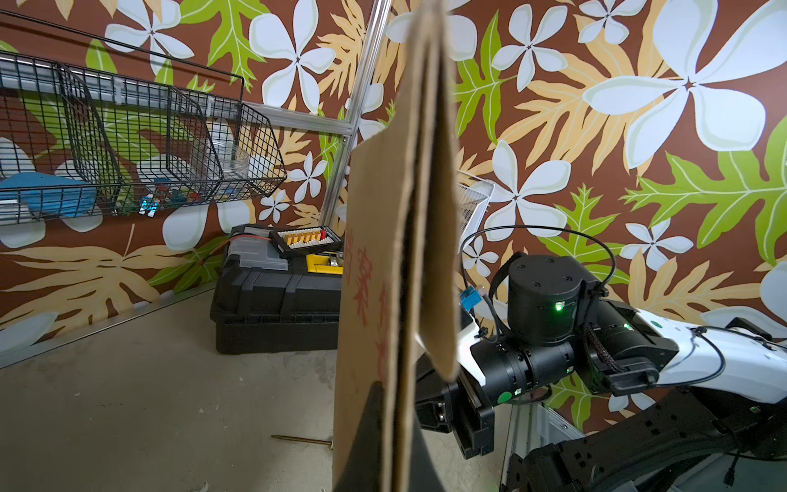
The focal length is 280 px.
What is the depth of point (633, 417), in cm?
39.6
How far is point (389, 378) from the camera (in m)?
0.072
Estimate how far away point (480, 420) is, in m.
0.227
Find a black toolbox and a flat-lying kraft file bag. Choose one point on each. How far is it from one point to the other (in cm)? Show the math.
Black toolbox: pixel (274, 308), depth ≈ 49.9 cm
Flat-lying kraft file bag: pixel (403, 216), depth ≈ 7.1 cm
Difference across the image ≈ 24.5 cm
Depth difference = 49.9 - 7.1 = 42.8 cm
Distance = √(difference across the image² + depth difference²) = √(24.5² + 42.8²) = 49.3 cm
